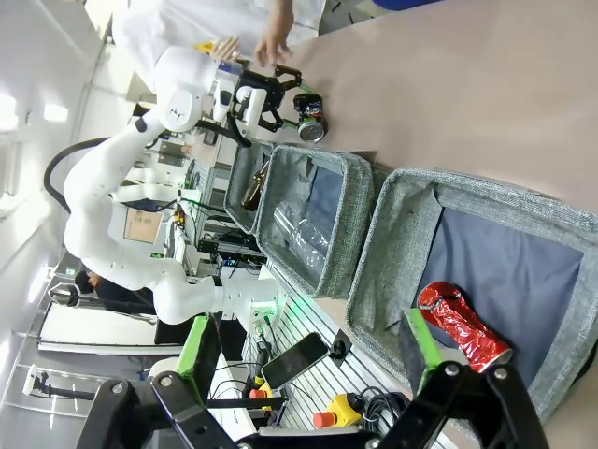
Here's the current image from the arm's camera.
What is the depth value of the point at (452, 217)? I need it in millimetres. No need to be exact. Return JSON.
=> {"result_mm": 398}
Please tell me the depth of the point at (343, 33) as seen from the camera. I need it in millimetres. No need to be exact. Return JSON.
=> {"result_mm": 722}
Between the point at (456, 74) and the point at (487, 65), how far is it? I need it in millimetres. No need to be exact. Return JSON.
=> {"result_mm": 56}
